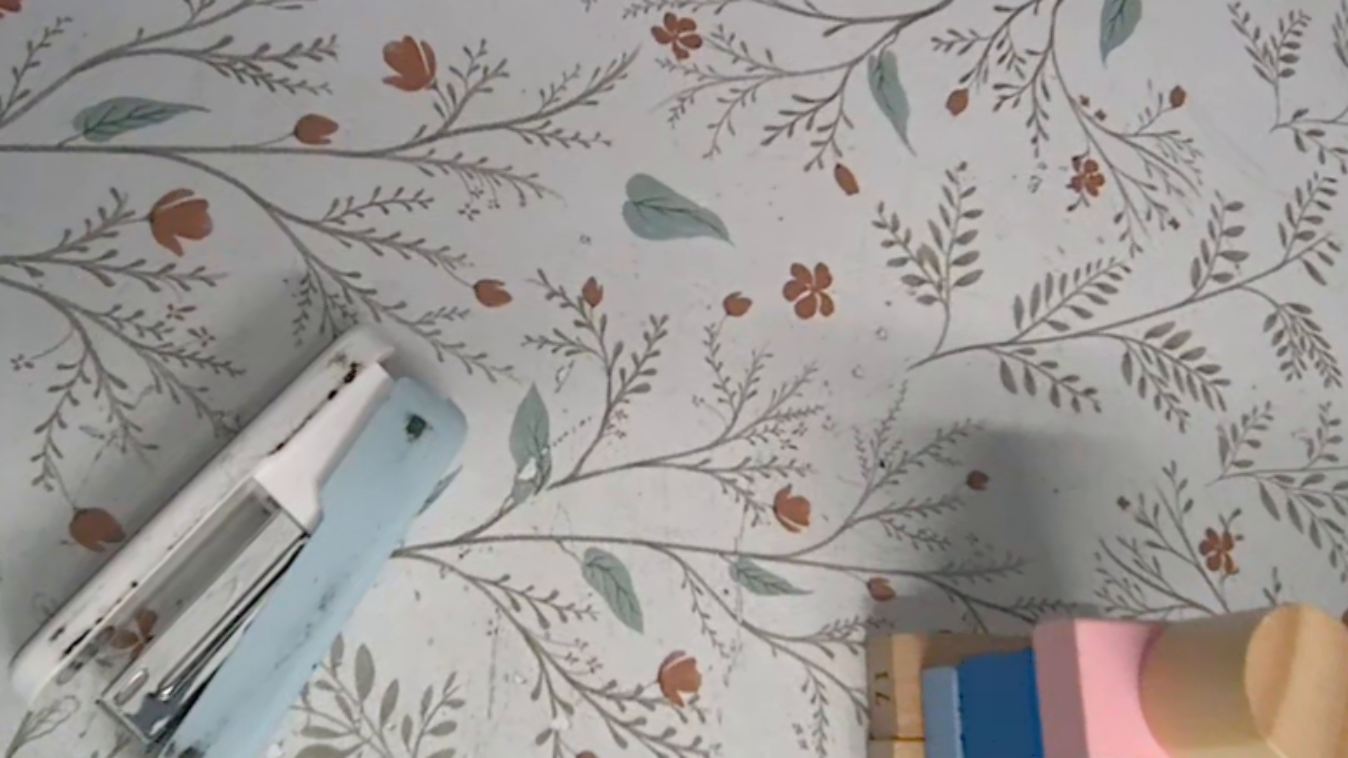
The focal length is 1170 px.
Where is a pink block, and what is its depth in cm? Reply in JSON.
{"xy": [1082, 649], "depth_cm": 24.2}
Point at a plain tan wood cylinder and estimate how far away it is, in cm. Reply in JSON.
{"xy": [1267, 677], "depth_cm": 21.7}
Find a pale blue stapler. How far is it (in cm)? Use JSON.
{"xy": [188, 642], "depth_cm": 24.5}
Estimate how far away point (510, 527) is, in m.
0.296
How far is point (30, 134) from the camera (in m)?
0.291
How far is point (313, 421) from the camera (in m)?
0.260
